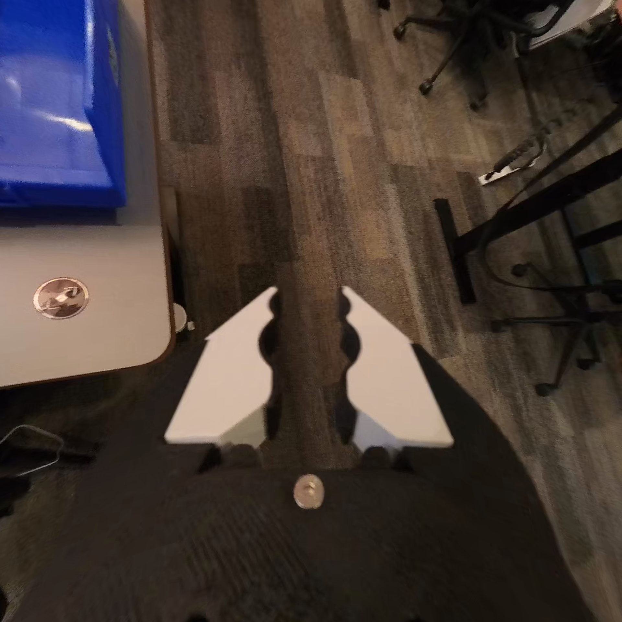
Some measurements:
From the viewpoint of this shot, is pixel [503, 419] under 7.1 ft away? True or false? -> True
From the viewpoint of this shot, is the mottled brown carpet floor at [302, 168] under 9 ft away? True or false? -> True
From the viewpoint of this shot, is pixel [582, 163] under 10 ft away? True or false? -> True
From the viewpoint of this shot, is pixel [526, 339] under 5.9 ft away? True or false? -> True
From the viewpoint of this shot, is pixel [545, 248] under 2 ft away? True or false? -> False
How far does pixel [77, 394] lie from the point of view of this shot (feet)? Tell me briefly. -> Roughly 2.5 ft.
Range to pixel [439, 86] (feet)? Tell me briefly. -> Roughly 5.1 ft from the viewpoint.
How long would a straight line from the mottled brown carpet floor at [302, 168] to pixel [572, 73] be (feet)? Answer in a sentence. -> I'd say 9.0 ft.
